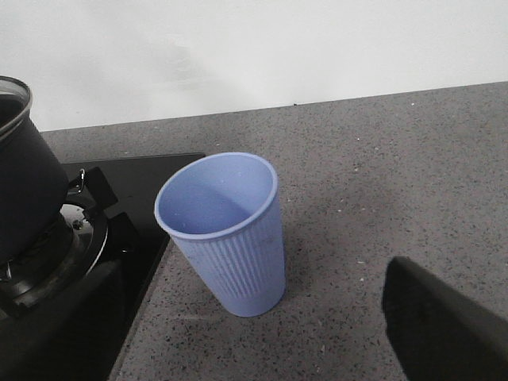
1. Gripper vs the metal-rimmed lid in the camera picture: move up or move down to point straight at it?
up
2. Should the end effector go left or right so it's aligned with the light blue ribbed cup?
left
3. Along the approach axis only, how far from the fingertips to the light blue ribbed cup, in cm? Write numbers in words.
seventeen centimetres
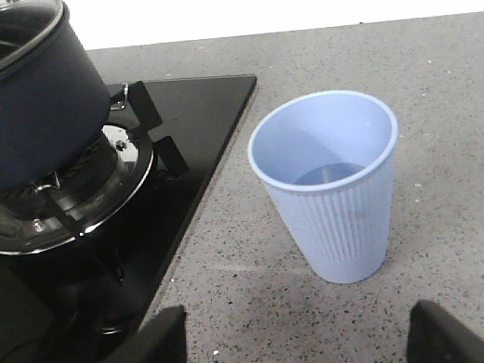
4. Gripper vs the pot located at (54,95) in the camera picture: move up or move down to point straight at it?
up
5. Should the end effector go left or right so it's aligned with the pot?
left
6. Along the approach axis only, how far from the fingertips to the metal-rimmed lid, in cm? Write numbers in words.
thirty-one centimetres
